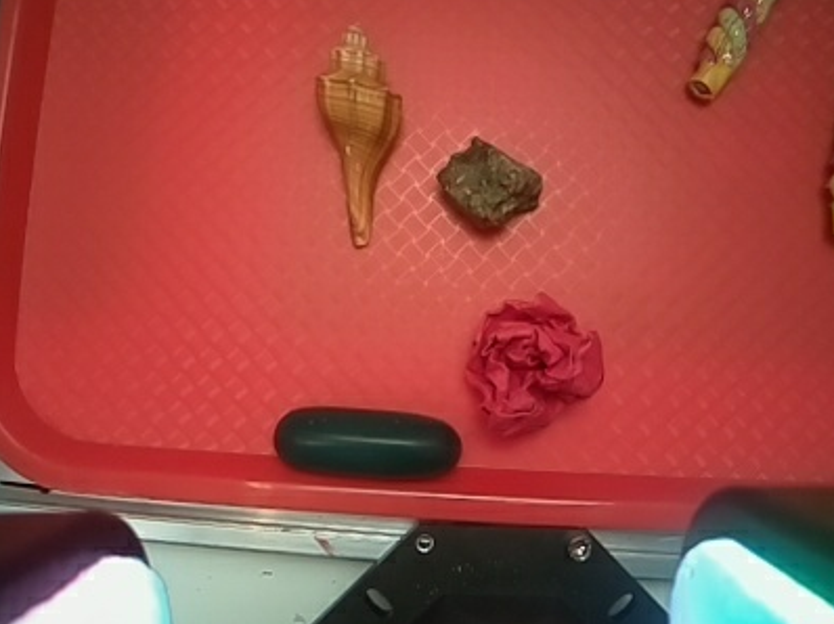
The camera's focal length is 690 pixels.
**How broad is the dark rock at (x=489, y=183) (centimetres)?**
3.9 cm or so.

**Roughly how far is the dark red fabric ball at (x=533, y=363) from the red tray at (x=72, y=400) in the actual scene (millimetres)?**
About 192 mm, straight-line.

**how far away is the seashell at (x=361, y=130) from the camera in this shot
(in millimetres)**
Looks like 274 mm.

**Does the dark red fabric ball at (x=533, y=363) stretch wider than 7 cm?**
No

